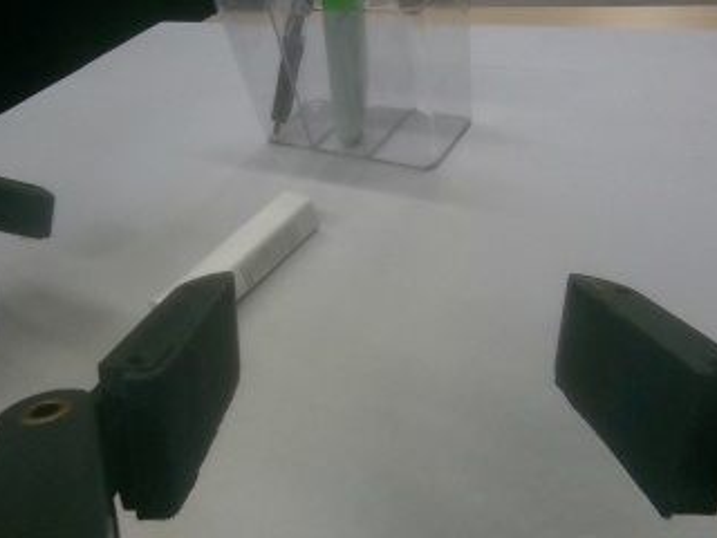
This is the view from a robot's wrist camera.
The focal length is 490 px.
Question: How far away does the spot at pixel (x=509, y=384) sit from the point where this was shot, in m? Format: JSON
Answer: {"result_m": 0.17}

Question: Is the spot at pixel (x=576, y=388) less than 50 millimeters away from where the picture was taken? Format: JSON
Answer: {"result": false}

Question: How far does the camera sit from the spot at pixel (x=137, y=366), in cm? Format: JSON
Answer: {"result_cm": 7}

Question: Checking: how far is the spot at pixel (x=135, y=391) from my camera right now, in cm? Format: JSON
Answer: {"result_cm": 6}

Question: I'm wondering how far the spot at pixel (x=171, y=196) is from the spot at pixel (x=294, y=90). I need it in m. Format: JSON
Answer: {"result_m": 0.10}

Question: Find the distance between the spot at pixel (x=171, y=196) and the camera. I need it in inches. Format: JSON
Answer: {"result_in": 12}

